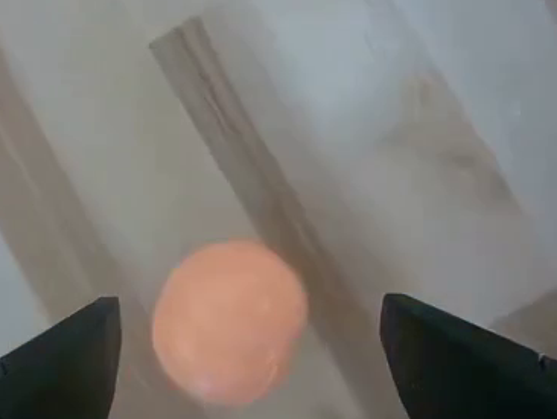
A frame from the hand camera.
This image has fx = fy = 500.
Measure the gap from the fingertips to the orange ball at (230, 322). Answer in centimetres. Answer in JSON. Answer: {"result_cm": 4.2}
